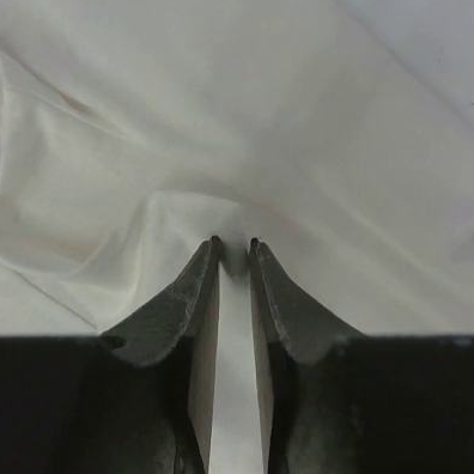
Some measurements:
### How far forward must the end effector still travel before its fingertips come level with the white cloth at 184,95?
about 5 centimeters

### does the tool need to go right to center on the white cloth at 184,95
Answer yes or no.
no

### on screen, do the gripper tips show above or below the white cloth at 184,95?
below

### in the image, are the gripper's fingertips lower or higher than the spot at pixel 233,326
higher

